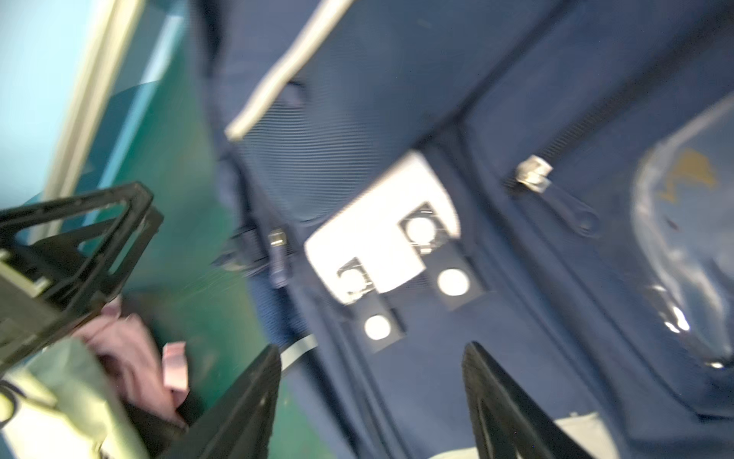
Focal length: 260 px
Along the approach axis, how far is the metal zipper slider seen at (279, 263) ahead of the jaws in millimeters? Roughly is fine. Digits only. 117
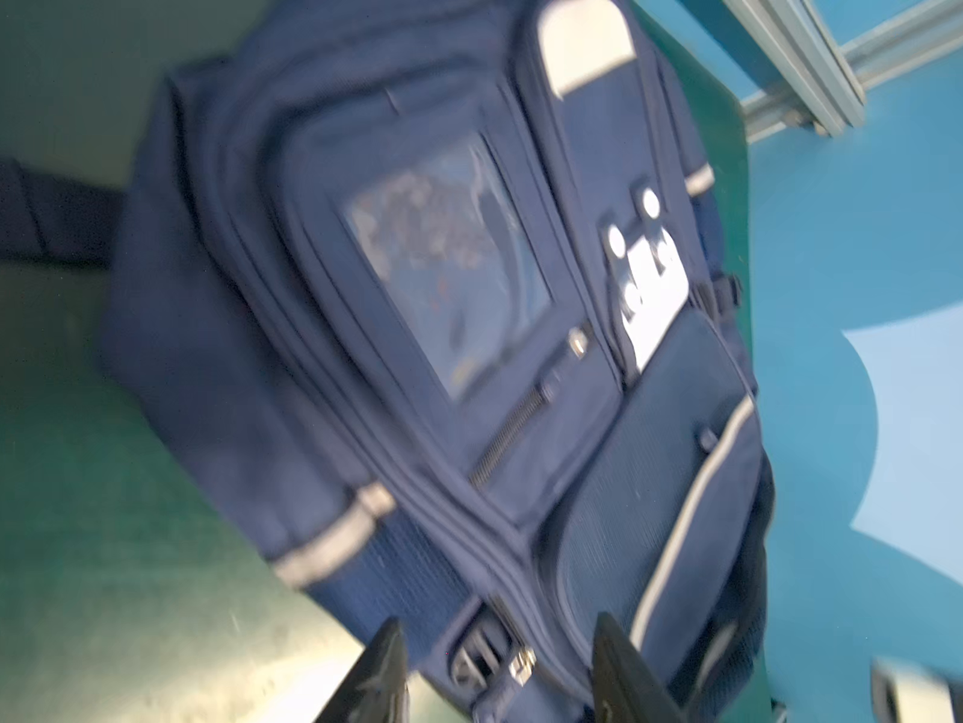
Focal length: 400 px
Along the approach axis, how far is the zip slider seen at (504, 688) ahead of the jaws in millimeters? Roughly is fine. Digits only. 45
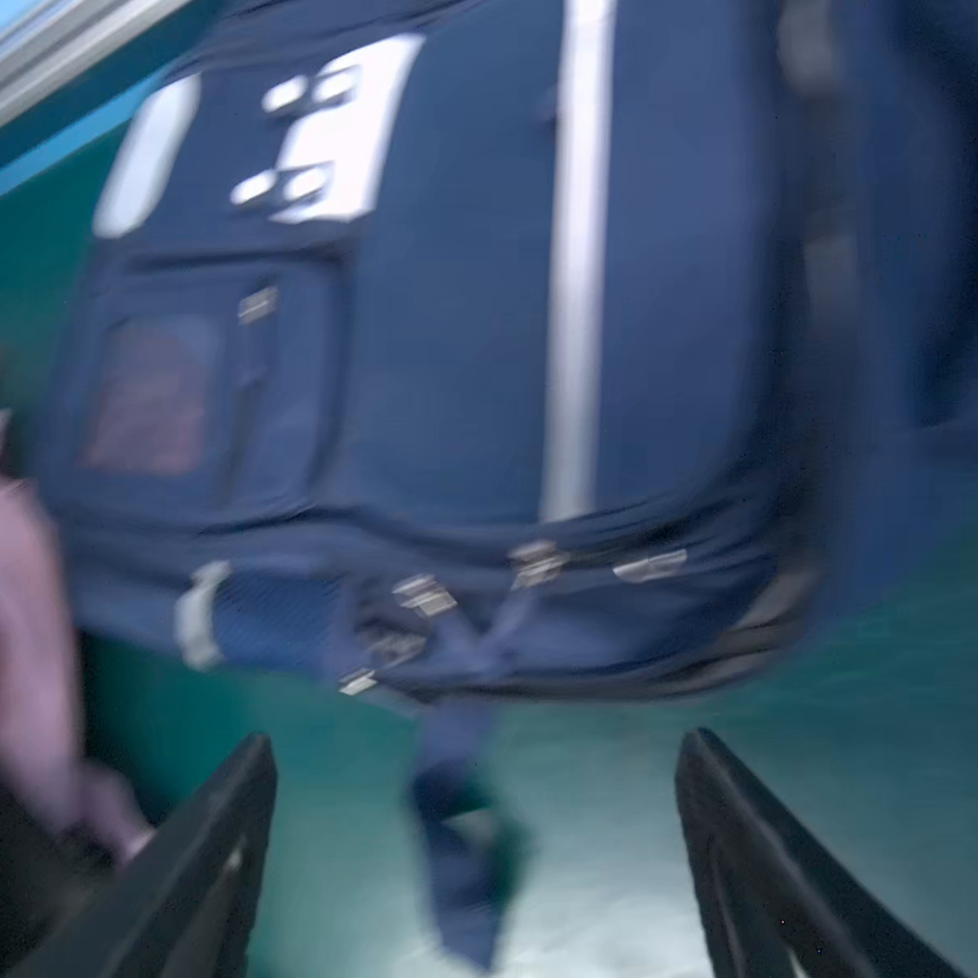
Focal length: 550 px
Along the approach axis, how far is the small metal zip slider seen at (539, 558) ahead of the jaws in millimeters? Roughly is fine. Digits only. 97
